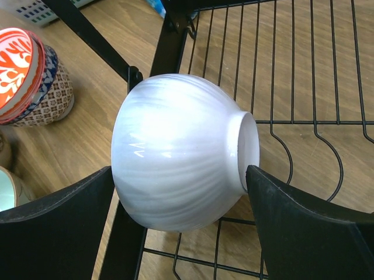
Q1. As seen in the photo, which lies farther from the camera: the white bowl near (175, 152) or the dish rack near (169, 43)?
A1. dish rack

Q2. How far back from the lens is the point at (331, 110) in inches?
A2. 8.5

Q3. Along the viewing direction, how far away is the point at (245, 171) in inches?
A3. 5.6

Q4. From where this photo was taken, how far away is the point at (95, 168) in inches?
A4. 11.1

